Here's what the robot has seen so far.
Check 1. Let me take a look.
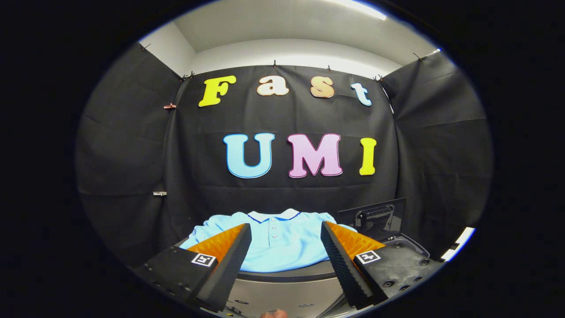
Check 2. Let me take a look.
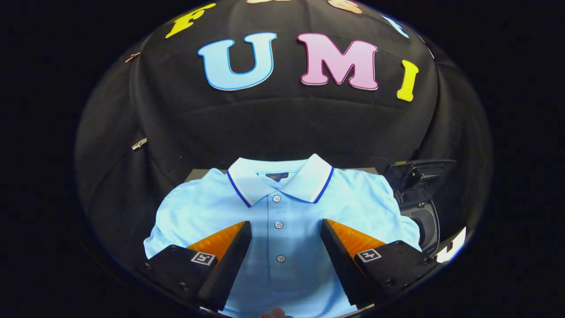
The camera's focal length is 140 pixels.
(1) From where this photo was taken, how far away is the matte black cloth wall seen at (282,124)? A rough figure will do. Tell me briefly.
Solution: Roughly 63 cm from the viewpoint.
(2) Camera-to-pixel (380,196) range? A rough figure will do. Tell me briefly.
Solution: Maybe 17 cm.
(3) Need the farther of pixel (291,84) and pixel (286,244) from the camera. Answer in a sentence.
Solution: The farther one is pixel (291,84).
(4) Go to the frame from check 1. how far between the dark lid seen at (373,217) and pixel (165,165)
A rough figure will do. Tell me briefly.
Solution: Roughly 133 cm.
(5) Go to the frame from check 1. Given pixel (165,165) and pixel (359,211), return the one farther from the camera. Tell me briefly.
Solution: Probably pixel (165,165).
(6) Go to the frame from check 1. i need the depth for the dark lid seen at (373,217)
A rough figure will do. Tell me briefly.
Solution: Around 46 cm.
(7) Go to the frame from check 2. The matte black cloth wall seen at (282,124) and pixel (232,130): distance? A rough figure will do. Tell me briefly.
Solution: Around 24 cm, point to point.
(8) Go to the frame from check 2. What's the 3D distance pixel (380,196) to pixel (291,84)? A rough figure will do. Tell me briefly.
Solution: Best guess: 55 cm.
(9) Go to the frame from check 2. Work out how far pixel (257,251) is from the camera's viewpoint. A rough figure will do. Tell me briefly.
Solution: Maybe 13 cm.
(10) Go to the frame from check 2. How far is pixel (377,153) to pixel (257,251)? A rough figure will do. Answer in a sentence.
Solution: My estimate is 87 cm.
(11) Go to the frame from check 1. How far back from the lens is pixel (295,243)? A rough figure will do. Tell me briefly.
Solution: Looks like 25 cm.
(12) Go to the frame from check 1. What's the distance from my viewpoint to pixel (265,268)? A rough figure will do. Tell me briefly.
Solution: About 17 cm.
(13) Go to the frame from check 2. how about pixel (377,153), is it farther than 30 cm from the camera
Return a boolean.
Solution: True
